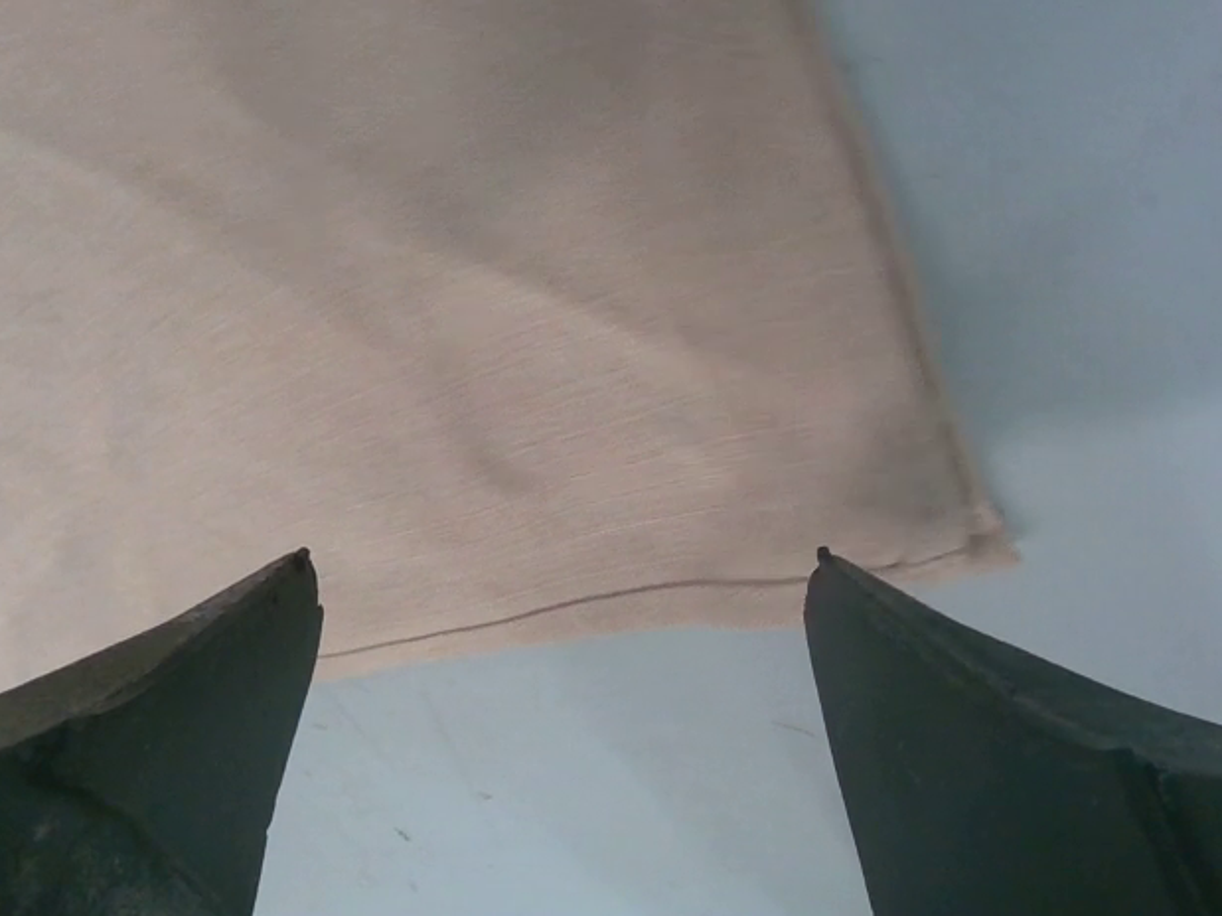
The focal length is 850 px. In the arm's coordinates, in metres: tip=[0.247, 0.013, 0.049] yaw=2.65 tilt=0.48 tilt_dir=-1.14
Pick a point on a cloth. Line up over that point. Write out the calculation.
Cloth: pixel (403, 285)
Spot straight below the gripper: (629, 462)
Error right in the picture ≈ -0.049 m
Error up in the picture ≈ 0.032 m
Picture right, in the arm's axes = (cos(yaw), sin(yaw)) = (cos(2.65), sin(2.65)) = (-0.882, 0.472)
Picture up, in the arm's axes = (-sin(yaw), cos(yaw)) = (-0.472, -0.882)
Move = error right × picture right + error up × picture up = -0.049 × (-0.882, 0.472) + 0.032 × (-0.472, -0.882) = (0.028, -0.051) m
New position = tip + move = (0.247, 0.013) + (0.028, -0.051) = (0.275, -0.038) m
Length of the move = √(0.028² + (-0.051)²) = 0.058 m
Lined up before the move (within 0.02 m)? 0.058 ≥ 0.02, so no
